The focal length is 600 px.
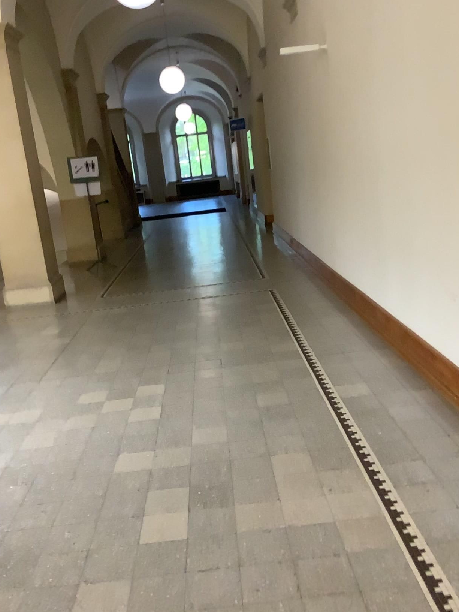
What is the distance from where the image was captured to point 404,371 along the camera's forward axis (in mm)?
3955

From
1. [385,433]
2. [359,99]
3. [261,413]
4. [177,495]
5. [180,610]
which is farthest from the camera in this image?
[359,99]

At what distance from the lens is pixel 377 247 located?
177 inches

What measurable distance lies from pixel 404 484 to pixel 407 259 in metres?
1.67

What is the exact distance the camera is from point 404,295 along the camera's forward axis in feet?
13.2

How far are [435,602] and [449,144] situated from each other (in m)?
2.13

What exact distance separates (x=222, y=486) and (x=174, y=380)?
1506mm

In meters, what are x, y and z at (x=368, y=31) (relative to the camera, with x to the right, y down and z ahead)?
(0.96, -1.89, 4.09)

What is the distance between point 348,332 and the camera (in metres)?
4.87

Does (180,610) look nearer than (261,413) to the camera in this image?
Yes

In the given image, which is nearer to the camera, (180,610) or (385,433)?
(180,610)

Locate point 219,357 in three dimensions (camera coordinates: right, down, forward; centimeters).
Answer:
(-8, 40, 460)

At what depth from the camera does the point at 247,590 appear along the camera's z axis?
2110 millimetres

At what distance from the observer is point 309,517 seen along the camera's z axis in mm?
2487

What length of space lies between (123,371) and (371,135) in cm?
251

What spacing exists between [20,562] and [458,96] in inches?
112

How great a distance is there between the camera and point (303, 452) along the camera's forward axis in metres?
3.03

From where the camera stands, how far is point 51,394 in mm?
4157

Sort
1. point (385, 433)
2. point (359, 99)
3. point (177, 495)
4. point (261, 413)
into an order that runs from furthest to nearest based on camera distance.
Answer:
point (359, 99) > point (261, 413) > point (385, 433) > point (177, 495)

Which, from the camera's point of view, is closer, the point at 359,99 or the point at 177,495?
the point at 177,495

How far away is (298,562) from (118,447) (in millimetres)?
1380

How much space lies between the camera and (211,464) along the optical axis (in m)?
3.01

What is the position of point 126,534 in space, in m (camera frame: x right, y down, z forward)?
(-0.43, 0.95, 2.50)
